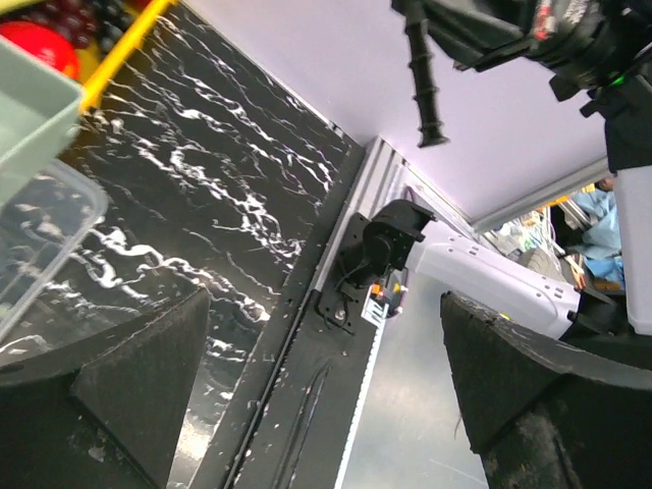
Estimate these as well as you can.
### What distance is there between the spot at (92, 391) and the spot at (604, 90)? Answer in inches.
~14.9 in

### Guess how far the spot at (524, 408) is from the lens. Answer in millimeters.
~86 mm

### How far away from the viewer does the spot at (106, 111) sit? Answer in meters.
~0.483 m

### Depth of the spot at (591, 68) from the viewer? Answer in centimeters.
~30.3 cm

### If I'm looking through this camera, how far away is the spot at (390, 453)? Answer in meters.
~0.528 m

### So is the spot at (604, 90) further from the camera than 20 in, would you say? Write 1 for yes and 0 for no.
0

